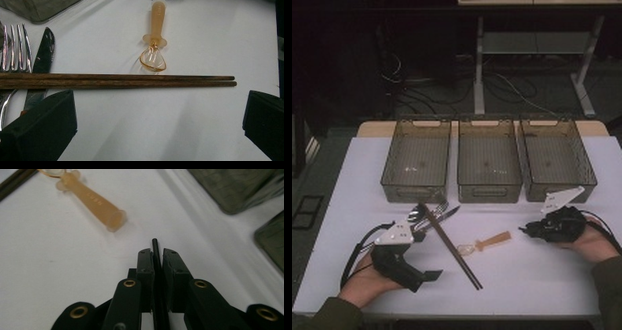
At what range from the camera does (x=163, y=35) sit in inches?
8.43

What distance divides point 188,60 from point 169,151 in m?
0.10

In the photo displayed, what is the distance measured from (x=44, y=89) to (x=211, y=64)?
16.8 centimetres

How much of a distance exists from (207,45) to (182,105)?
0.332ft

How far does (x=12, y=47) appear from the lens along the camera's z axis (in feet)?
0.53

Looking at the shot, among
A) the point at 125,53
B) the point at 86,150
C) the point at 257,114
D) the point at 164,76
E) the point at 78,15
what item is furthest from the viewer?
the point at 78,15

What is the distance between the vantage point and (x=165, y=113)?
0.477 ft

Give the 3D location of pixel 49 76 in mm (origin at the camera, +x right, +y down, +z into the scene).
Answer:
(-75, -3, 140)

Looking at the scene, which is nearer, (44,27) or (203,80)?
(203,80)

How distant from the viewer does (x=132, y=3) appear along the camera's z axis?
9.83 inches

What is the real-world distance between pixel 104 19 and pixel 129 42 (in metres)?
0.05

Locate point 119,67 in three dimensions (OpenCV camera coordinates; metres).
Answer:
(-0.022, -0.013, 0.170)

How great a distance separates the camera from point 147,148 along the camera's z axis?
0.13m

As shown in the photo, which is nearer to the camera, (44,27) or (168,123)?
(168,123)

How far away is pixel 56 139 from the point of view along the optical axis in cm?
7.1

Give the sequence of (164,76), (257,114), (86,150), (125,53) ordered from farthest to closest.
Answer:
(125,53) → (164,76) → (86,150) → (257,114)

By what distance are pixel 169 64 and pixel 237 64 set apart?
0.282 feet

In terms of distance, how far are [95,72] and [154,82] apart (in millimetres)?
57

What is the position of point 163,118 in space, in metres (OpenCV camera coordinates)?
(0.018, 0.032, 0.143)

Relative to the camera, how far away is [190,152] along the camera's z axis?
0.420 ft

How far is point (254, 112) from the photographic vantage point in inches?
2.97
